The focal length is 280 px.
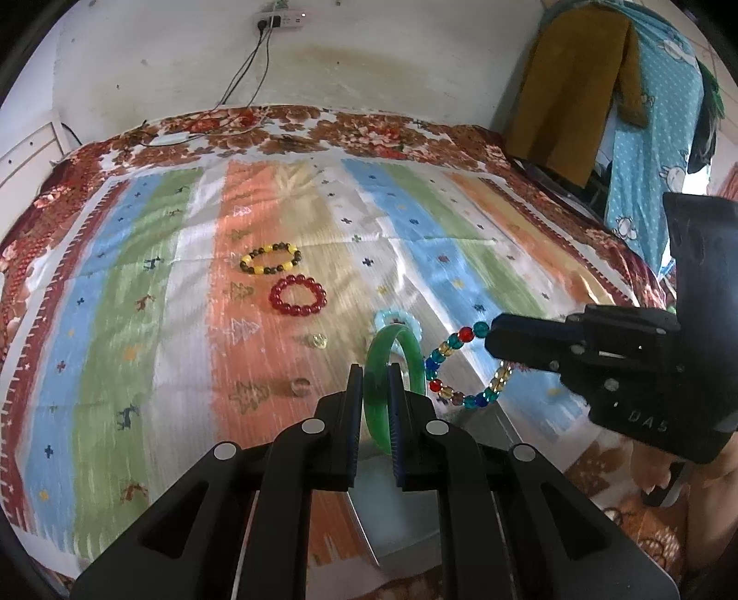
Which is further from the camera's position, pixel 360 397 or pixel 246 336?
pixel 246 336

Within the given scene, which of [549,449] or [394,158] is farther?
[394,158]

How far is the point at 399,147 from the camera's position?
0.90 m

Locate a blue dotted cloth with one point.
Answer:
(655,138)

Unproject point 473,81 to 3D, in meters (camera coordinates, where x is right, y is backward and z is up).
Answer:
(0.468, -0.967, 1.056)

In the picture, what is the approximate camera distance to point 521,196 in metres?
0.91

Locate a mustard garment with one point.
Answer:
(572, 92)

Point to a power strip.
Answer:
[282,19]

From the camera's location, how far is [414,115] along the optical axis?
105.5 centimetres

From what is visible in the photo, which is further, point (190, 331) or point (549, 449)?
point (190, 331)

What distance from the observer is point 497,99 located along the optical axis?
1.07 m

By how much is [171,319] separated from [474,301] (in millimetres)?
430

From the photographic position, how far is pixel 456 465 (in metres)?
0.06

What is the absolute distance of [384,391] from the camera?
0.12 m

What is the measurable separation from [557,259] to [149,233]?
2.964ft

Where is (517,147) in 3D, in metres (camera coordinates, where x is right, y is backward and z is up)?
(0.652, -1.029, 0.720)

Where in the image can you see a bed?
(115, 296)

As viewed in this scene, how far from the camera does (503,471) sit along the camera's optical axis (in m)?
0.06

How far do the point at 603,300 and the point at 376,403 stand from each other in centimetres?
67.8

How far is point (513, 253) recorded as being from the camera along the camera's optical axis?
577mm

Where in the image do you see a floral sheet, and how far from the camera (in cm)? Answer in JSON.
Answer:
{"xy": [369, 133], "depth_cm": 89.5}

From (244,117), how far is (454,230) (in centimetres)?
84.6
